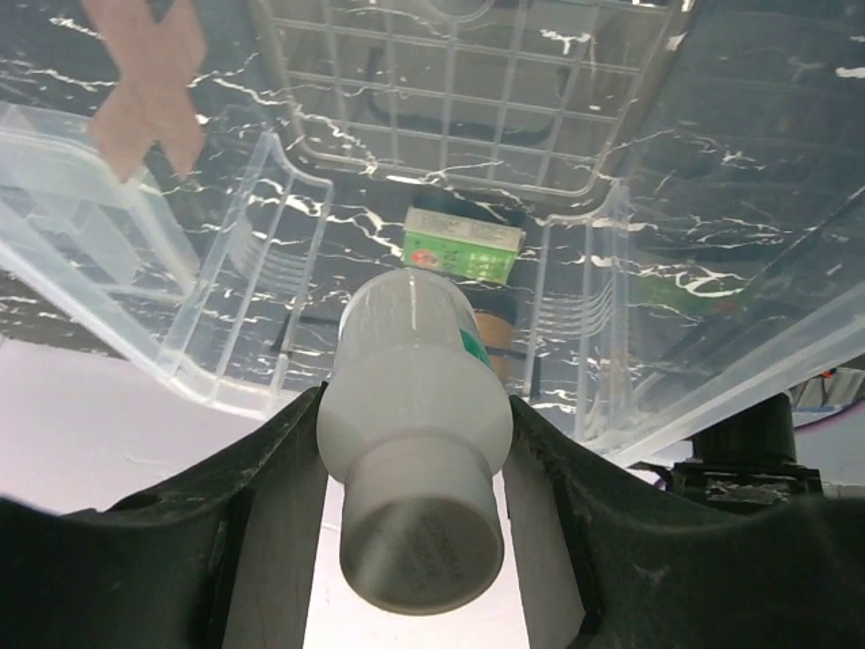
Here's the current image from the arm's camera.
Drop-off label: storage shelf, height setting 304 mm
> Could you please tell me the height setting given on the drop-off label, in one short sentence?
The height setting on the label is 304 mm.
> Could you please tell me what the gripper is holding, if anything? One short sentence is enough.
The gripper is holding a white bottle.
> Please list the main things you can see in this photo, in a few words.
Bottle, clear plastic bin, small carton, marbled surface, gripper fingers
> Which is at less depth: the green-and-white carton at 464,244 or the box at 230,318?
The green-and-white carton.
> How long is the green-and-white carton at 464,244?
Around 57 mm.
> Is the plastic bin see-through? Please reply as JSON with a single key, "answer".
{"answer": "yes"}
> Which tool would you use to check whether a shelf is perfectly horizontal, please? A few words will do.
A spirit level
